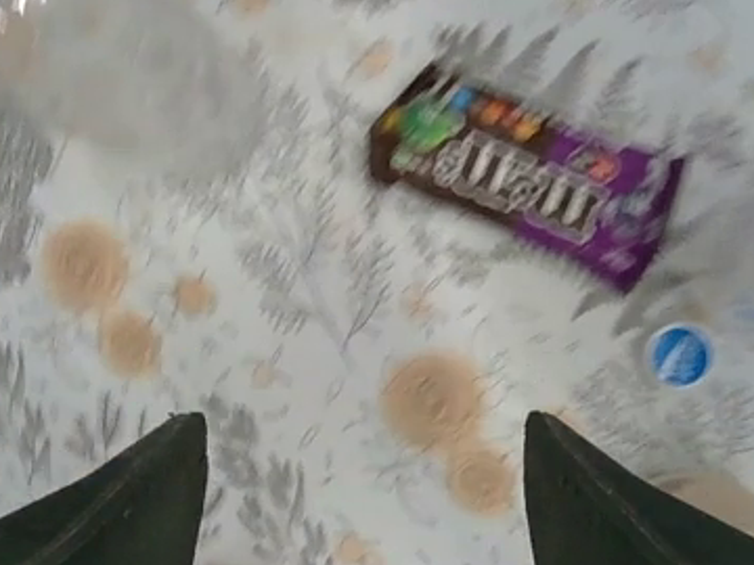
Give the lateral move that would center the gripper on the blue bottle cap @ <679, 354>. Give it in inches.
right 5.1in
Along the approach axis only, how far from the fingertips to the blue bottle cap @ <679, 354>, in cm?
13.2cm
